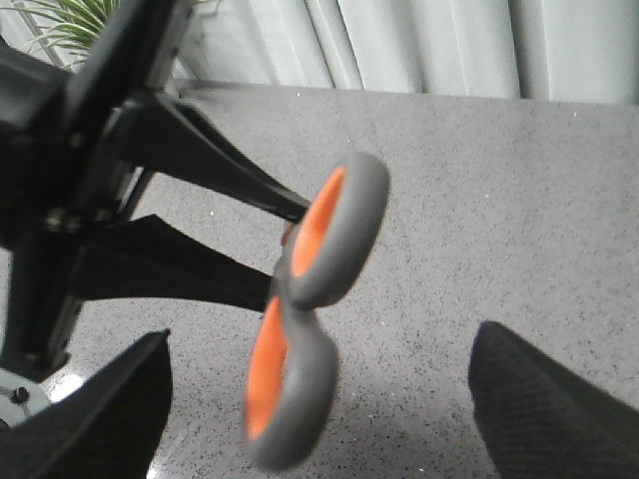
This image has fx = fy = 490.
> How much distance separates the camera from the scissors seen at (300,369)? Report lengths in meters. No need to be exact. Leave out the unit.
0.10
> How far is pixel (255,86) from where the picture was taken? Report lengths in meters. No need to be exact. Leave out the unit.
1.03
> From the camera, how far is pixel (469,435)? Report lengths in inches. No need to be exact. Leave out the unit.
13
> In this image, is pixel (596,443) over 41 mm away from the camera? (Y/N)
Y
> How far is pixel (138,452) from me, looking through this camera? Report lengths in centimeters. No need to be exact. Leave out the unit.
9
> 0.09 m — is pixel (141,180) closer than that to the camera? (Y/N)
N
